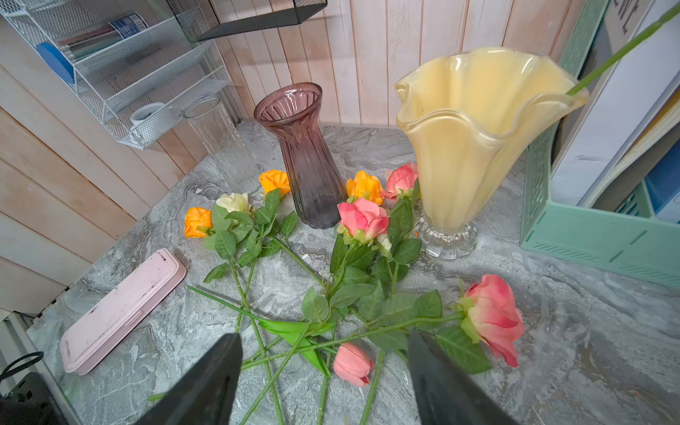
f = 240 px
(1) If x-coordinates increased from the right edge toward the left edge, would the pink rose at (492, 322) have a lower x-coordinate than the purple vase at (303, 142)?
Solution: yes
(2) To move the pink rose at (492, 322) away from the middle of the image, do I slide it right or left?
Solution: right
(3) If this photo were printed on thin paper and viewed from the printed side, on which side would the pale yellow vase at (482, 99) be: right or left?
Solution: right
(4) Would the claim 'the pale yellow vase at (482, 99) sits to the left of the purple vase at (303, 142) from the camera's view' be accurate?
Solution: no
